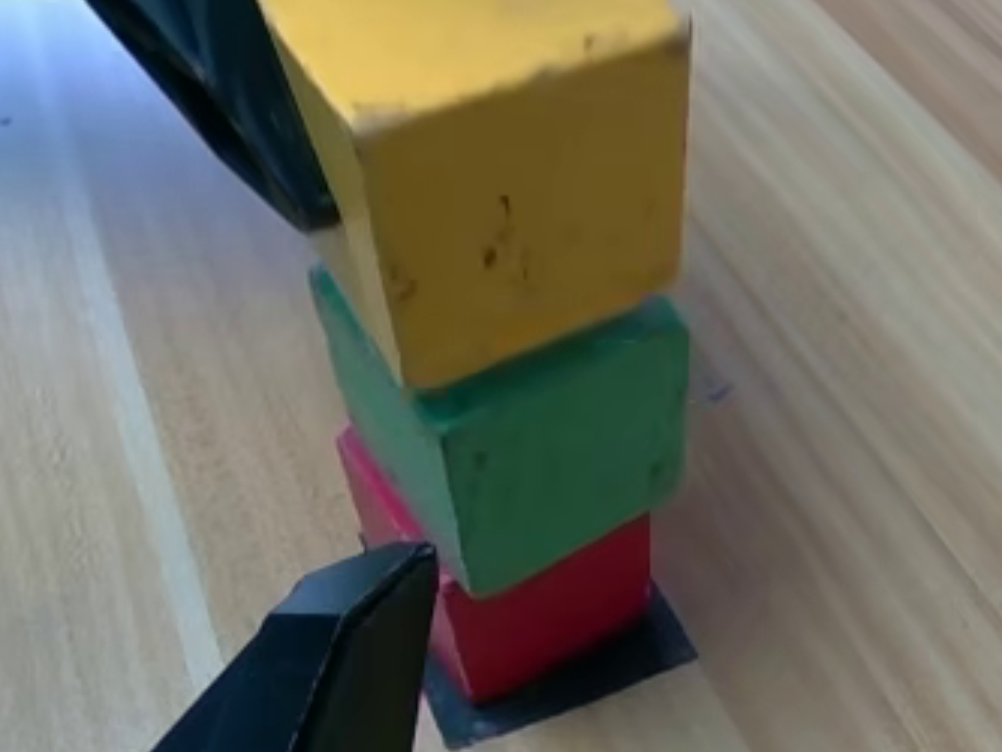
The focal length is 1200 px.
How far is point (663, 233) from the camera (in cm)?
15.8
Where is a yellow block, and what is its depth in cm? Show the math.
Location: (485, 64)
Edges: (326, 173), (687, 70)
Apparent size = sqrt((687 - 326)^2 + (173 - 70)^2) = 375 px
Real size: about 4.4 cm
Depth = focal length * real size / apparent size = 1200 * 4.4 / 375 = 14.1 cm
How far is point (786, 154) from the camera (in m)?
0.33
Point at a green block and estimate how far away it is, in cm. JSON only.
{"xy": [540, 455], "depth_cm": 17.5}
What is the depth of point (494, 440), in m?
0.17
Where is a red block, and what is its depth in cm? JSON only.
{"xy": [504, 639], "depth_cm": 21.0}
